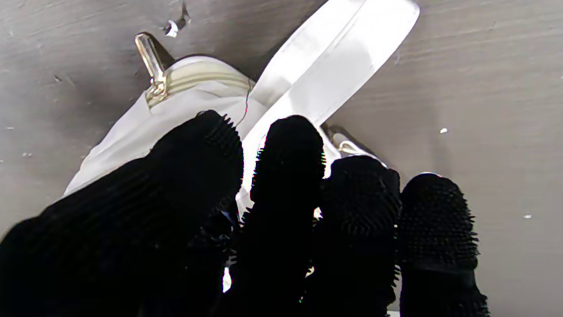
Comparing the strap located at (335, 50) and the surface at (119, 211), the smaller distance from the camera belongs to the surface at (119, 211).
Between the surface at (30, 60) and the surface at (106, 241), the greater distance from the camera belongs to the surface at (30, 60).
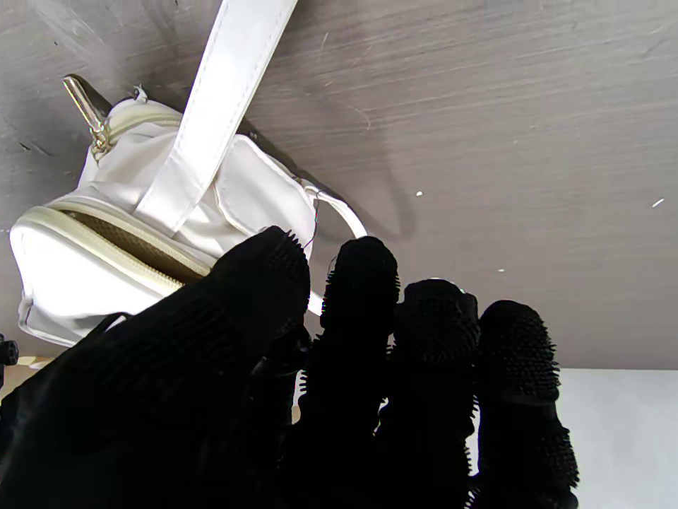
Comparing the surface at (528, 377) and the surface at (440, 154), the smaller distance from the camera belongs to the surface at (528, 377).
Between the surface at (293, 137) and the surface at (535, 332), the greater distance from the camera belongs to the surface at (293, 137).
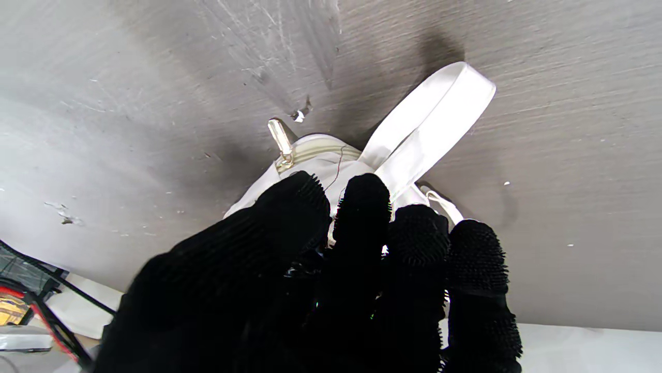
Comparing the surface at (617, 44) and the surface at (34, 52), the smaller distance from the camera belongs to the surface at (617, 44).
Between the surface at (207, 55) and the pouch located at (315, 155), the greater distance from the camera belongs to the pouch located at (315, 155).
